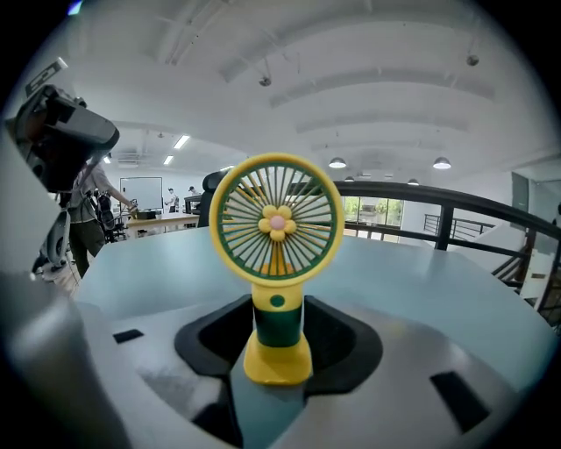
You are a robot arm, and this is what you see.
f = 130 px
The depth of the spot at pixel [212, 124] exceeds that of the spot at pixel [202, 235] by 166 cm.
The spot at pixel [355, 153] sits 442 cm from the camera.
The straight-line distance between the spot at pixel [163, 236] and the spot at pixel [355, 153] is 609 cm.
